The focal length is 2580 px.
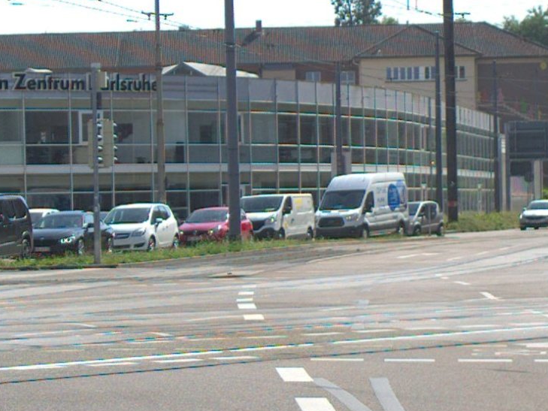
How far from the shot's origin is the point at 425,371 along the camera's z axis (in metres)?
22.7

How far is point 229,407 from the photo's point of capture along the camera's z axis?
19408 millimetres

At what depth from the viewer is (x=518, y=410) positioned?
19223 millimetres

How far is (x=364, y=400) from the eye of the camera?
65.2 ft

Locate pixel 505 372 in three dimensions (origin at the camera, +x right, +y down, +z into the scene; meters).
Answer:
(2.03, 1.45, 22.70)

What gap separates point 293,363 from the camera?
23.6 m

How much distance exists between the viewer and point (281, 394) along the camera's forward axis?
2042 cm

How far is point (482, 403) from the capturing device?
19.9 meters

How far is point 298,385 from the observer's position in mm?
21366

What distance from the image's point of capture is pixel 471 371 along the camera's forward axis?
74.4ft

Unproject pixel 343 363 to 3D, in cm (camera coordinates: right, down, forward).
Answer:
(63, 143, 2359)
